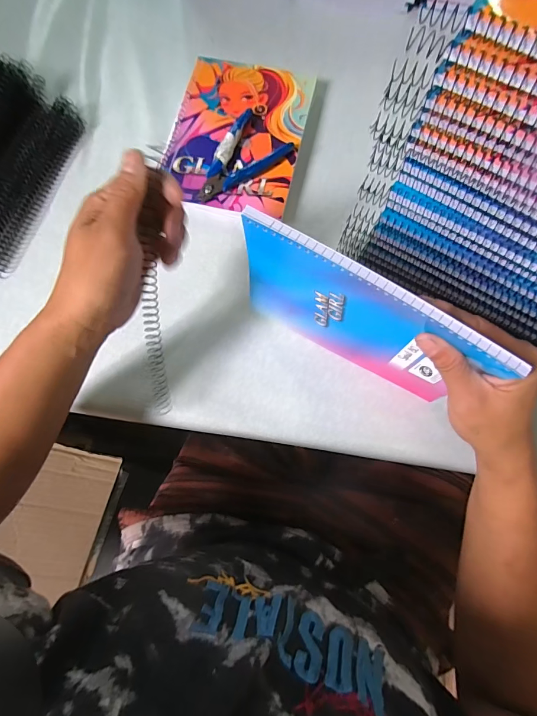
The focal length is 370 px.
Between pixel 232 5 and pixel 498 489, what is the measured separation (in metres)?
0.64

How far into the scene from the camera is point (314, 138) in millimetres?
429

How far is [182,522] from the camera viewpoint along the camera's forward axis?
0.41 meters

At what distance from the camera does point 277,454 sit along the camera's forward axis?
0.46 m

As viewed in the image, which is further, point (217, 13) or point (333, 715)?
point (217, 13)

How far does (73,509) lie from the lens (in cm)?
51.3

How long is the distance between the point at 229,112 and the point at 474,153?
11.40 inches

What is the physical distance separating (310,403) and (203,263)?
184 millimetres

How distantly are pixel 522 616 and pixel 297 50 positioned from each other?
2.032 ft

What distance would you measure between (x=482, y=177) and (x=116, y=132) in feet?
1.29

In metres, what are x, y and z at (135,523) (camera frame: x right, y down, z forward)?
(-0.151, 0.188, 0.417)

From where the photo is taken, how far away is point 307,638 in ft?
0.79

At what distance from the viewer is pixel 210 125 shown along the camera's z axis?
0.41 m

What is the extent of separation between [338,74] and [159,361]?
16.19 inches

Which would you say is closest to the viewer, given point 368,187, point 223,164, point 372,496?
point 368,187

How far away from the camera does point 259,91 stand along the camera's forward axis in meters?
0.42

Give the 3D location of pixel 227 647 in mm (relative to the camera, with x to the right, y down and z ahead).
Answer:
(-23, 165, 209)

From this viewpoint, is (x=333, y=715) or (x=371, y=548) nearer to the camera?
(x=333, y=715)

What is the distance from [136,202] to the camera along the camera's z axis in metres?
0.23

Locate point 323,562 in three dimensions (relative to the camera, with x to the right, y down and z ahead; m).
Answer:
(0.056, 0.207, 0.371)

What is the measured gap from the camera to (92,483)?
0.53 meters

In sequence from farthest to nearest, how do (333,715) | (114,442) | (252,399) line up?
(114,442) → (252,399) → (333,715)

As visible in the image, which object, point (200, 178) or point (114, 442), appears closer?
point (200, 178)
